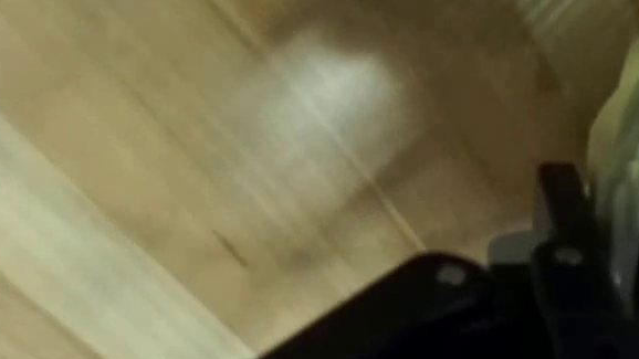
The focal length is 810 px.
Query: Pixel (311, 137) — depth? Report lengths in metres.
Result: 0.196 m
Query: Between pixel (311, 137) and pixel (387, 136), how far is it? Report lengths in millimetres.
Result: 19 mm
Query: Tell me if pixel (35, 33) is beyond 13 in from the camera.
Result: no
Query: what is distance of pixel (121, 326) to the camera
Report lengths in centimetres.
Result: 21.1 cm
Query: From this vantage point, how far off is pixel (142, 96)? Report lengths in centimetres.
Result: 18.5 cm
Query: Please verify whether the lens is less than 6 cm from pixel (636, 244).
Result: no
